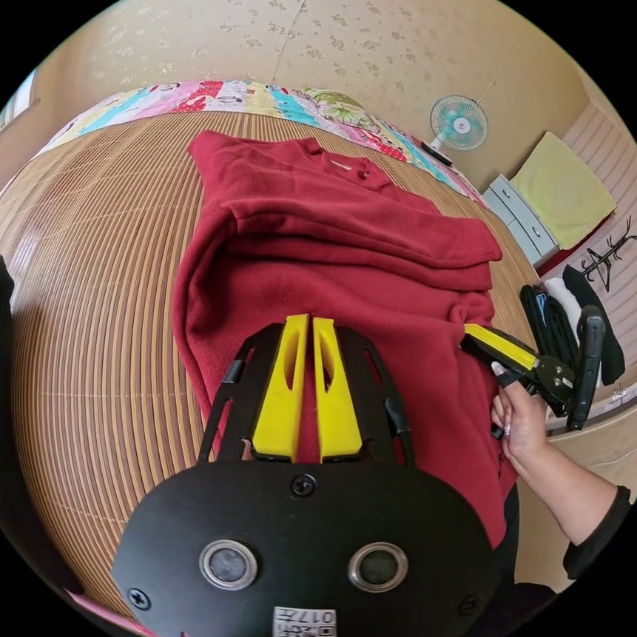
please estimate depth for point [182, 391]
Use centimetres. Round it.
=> 13
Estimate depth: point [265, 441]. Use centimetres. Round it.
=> 6
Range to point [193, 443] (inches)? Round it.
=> 4
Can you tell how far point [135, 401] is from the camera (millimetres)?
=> 109
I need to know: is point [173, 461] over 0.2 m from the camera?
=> No.
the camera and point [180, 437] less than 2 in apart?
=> No.
